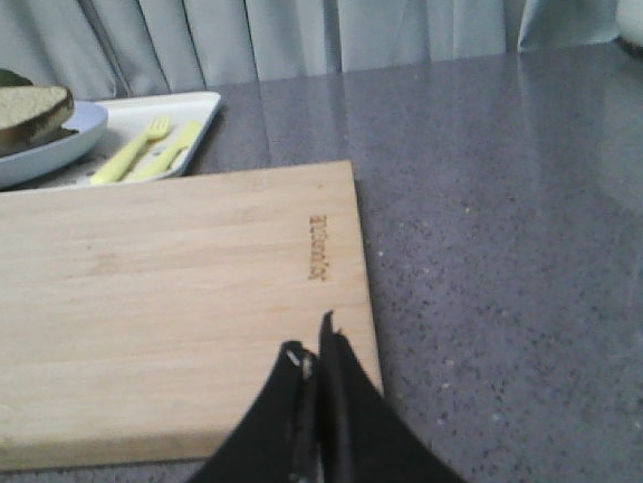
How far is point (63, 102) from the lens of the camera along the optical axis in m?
0.46

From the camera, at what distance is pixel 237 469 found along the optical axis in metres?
0.07

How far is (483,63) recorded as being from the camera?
68.6cm

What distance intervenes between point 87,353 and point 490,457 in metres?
0.17

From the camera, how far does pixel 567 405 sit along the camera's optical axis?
0.685ft

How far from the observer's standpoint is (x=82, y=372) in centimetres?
22.6

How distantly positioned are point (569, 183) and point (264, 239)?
0.683 feet

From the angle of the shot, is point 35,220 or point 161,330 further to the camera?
point 35,220

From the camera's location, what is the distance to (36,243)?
33.3 cm

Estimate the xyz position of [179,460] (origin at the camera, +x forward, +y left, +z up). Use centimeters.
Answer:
(20.3, 5.2, -8.0)

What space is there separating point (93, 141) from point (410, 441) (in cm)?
47.8

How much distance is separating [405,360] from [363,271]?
5.1 cm

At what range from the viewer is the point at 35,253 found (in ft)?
1.05

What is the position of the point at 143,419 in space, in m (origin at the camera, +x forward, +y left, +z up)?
(0.201, 0.065, -0.065)

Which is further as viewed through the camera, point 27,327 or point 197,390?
point 27,327

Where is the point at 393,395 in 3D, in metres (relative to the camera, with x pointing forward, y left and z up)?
(0.221, -0.028, -0.061)

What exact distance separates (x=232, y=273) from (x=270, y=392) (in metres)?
0.19

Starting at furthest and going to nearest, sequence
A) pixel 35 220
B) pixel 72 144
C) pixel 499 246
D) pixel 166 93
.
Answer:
1. pixel 166 93
2. pixel 72 144
3. pixel 35 220
4. pixel 499 246

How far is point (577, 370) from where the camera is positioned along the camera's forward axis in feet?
0.73

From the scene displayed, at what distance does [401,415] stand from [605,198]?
21.9cm

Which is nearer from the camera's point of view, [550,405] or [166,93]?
[550,405]

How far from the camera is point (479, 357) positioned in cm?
23.5

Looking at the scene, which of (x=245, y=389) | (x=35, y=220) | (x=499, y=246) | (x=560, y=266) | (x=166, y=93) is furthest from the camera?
(x=166, y=93)
